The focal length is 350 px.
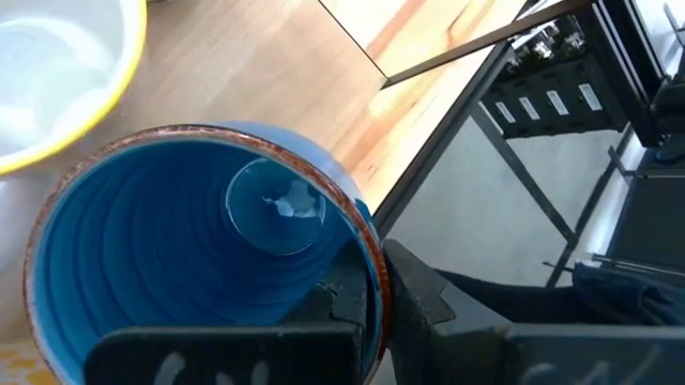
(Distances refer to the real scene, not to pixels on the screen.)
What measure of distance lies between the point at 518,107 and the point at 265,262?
53.7 cm

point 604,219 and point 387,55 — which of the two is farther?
point 604,219

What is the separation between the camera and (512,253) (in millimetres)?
1566

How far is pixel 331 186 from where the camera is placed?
78mm

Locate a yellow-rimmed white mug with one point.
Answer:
[54, 86]

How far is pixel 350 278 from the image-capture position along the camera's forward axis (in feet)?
0.252

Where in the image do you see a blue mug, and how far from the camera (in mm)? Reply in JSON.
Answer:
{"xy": [203, 257], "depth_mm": 138}

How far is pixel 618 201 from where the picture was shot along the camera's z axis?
1.954 m

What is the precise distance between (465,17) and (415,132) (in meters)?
0.127

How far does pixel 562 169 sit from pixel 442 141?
170.7cm

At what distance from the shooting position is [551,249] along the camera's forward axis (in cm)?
170.1

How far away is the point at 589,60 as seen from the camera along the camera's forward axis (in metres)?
0.436

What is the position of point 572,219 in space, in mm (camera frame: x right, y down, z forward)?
(1163, 125, 1761)

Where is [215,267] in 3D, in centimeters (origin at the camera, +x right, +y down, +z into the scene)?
(-5.2, 2.9, 13.9)

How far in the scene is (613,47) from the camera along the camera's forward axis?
1.346ft

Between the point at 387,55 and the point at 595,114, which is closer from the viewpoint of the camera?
the point at 387,55

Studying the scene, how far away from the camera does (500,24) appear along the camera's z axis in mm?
350

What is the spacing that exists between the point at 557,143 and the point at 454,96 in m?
1.650

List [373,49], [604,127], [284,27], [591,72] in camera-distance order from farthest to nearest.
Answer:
[604,127] → [591,72] → [373,49] → [284,27]
